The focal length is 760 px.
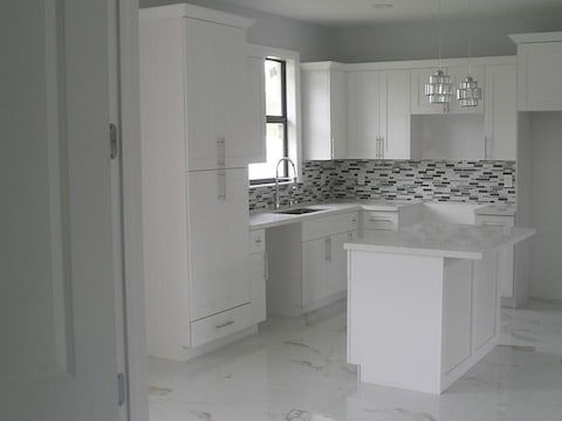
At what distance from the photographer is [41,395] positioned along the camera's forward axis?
1.49 meters

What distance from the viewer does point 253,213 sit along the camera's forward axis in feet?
22.8

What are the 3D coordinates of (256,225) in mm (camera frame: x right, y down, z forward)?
(-188, 115, 6045)

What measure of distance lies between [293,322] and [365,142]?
227 centimetres

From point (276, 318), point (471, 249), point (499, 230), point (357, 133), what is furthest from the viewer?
point (357, 133)

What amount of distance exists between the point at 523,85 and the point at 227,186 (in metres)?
3.02

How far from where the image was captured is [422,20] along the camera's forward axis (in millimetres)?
7783

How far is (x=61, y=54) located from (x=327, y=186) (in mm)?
6925

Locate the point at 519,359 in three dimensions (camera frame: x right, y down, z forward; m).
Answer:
(1.69, 1.06, 5.36)

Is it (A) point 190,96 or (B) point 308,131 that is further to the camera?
(B) point 308,131

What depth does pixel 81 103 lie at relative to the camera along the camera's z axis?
157 centimetres

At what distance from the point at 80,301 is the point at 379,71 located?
257 inches

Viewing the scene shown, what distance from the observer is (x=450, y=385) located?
4780mm

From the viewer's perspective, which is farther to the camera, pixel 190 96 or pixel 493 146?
pixel 493 146

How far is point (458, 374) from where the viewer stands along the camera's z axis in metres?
4.92

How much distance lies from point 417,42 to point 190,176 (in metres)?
3.69

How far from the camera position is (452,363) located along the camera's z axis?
4809mm

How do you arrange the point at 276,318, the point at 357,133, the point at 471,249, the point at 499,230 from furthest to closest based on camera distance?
the point at 357,133, the point at 276,318, the point at 499,230, the point at 471,249

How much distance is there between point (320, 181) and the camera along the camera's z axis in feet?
27.0

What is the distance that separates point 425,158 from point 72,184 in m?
6.60

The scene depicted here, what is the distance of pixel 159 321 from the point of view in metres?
5.51

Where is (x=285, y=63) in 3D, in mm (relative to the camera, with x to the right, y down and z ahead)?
(41, -1451, 7529)

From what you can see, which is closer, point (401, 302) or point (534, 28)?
point (401, 302)
